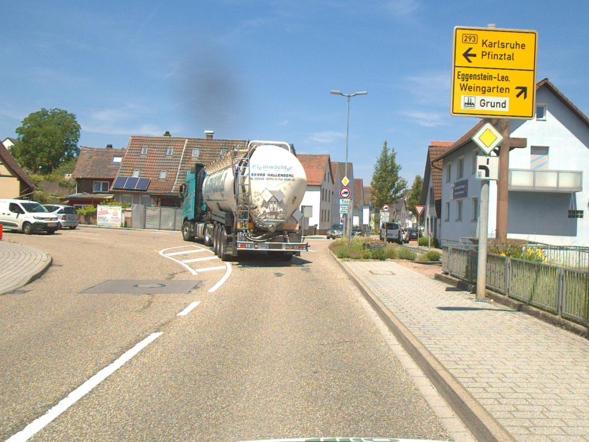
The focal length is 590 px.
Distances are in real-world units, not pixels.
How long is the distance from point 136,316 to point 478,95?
681cm

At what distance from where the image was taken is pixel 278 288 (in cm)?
1334

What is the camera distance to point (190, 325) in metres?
8.78

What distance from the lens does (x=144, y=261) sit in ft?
67.0

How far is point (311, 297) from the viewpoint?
11865 mm

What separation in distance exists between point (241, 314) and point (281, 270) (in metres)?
8.12

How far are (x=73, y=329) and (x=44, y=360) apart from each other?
6.04 ft

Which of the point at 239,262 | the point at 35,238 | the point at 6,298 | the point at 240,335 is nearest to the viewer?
the point at 240,335

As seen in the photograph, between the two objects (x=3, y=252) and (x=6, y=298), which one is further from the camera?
(x=3, y=252)

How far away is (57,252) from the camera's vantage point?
2353 cm

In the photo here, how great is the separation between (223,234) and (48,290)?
28.8ft

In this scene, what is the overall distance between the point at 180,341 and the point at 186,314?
2357 millimetres

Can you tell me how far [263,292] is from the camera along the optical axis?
12609 millimetres

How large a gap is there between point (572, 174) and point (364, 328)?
83.4 ft

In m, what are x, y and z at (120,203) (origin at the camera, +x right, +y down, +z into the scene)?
(-15.53, -1.51, 53.96)

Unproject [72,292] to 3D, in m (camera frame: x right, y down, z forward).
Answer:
(-4.68, 1.43, 12.76)

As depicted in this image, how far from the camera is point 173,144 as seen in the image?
57399 mm

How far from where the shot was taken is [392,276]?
1510cm

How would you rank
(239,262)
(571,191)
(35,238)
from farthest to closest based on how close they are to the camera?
(35,238), (571,191), (239,262)

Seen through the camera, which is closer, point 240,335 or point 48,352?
point 48,352

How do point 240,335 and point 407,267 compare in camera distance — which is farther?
point 407,267

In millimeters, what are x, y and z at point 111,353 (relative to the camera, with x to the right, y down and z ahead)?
(-2071, 1434, 6839)

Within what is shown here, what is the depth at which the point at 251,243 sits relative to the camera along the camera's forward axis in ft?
60.0
